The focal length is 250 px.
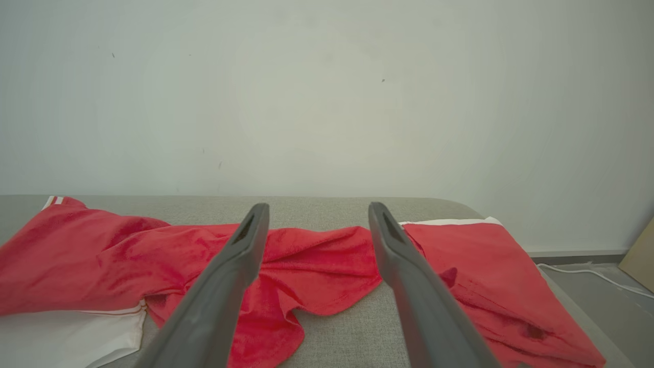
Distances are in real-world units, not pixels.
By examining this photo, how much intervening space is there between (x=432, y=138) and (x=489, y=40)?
0.735 feet

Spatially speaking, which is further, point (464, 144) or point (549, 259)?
point (549, 259)

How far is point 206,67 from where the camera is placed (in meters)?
0.506

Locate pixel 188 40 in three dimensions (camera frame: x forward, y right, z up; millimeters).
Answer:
(486, -270, 282)

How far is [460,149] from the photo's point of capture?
1.953 feet

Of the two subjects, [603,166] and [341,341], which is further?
[603,166]

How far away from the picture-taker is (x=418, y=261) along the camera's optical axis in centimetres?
7.5

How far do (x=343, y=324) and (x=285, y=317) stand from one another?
59 millimetres

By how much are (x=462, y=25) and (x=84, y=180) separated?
92.9 centimetres

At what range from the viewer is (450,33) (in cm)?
49.5

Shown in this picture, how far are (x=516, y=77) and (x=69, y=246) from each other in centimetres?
78.6

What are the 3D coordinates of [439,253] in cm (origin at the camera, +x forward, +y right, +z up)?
(25.2, 11.5, -7.1)

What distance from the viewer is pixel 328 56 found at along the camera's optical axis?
0.505 meters

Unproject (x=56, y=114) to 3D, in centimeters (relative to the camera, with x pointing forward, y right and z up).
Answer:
(53.5, -60.5, 15.6)

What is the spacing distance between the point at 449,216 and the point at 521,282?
19.0 cm

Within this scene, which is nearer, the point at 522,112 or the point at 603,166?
the point at 522,112

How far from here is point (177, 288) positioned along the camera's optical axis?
22.3 centimetres

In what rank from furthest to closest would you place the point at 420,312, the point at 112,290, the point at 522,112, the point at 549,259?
the point at 549,259 → the point at 522,112 → the point at 112,290 → the point at 420,312

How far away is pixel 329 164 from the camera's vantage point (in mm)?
600

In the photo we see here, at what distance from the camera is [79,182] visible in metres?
0.601

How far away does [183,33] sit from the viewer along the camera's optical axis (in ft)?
1.576

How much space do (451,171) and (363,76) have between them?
12.54 inches

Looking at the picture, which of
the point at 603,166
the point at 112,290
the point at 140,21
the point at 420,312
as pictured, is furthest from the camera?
the point at 603,166
